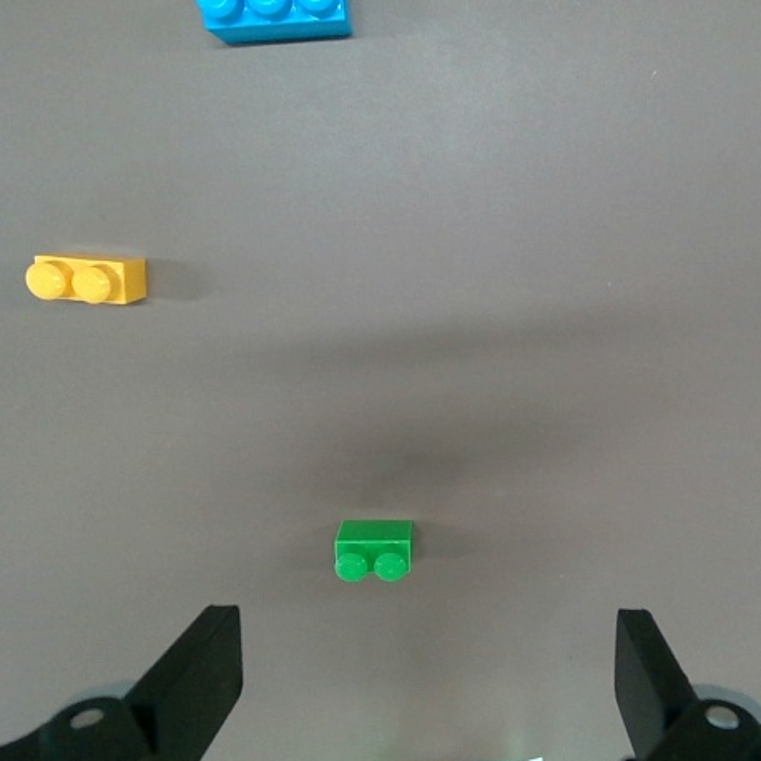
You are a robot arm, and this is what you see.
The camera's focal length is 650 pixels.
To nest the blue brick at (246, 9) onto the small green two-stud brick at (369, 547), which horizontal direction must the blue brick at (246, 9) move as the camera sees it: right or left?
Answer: Right
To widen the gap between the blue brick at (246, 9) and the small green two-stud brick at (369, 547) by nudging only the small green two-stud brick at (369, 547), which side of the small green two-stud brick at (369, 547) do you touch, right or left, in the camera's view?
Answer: Left
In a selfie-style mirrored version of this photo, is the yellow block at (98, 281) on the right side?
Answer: Yes
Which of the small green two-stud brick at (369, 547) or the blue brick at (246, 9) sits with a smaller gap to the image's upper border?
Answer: The blue brick
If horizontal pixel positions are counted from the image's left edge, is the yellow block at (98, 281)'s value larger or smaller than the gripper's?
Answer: Smaller
